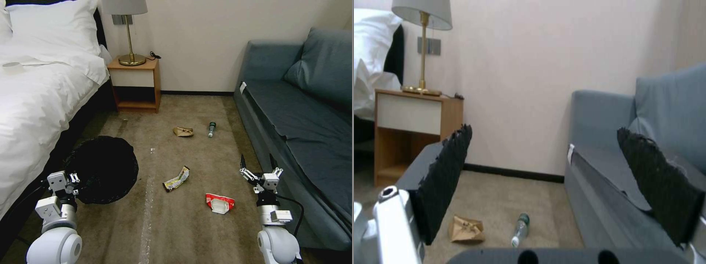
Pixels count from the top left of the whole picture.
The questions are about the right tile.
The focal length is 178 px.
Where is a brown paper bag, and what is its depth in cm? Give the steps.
Location: (465, 229)
Endpoints: (448, 228), (483, 228)
Span in pixels = 483 - 448 = 35 px
Real span ≈ 15.6 cm
Depth = focal length × real span / span in pixels = 178 × 15.6 / 35 = 79.3 cm
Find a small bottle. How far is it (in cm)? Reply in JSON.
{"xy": [520, 225], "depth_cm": 83.0}
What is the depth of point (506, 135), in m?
1.428
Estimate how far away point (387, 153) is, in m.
1.098
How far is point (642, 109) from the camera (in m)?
1.167
